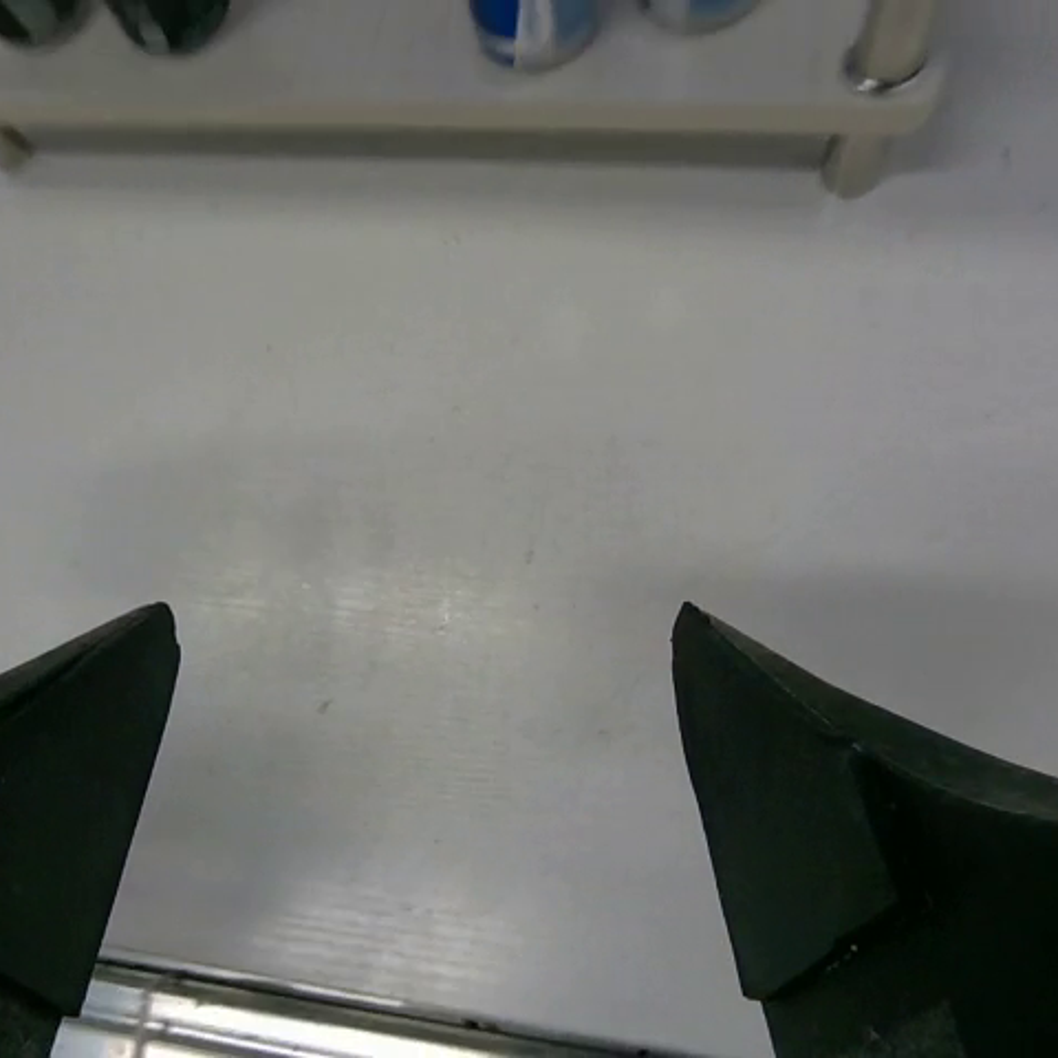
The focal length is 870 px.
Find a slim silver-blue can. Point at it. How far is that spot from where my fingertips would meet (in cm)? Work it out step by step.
Where the fingertips would meet: pixel (421, 632), depth ≈ 14.9 cm
Slim silver-blue can: pixel (549, 38), depth ≈ 34.5 cm
Forward = object depth - fingertip depth = 34.5 - 14.9 = 19.6 cm
Right of the fingertips ≈ 4.4 cm
Down from the fingertips ≈ -21.4 cm
Straight-line distance = sqrt(forward^2 + right^2 + down^2) = sqrt(19.6^2 + 4.4^2 + (-21.4)^2) = 29.4 cm
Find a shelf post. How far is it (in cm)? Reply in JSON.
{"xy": [887, 56], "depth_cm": 30.7}
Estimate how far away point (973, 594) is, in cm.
32.7
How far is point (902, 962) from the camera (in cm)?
7.3
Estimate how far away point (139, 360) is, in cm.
43.9
